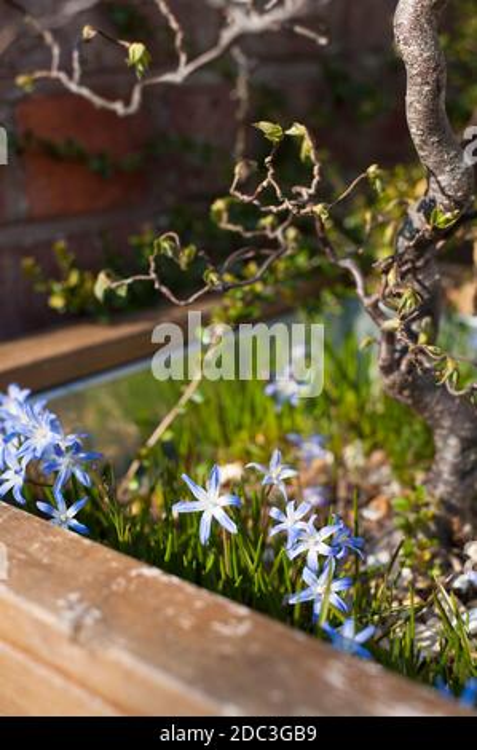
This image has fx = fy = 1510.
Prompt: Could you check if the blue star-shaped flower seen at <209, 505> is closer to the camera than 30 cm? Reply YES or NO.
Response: NO

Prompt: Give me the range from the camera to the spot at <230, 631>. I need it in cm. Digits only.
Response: 57.3

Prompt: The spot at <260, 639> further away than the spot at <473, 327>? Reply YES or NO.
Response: NO

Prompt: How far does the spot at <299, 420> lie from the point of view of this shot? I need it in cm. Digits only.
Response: 88.9

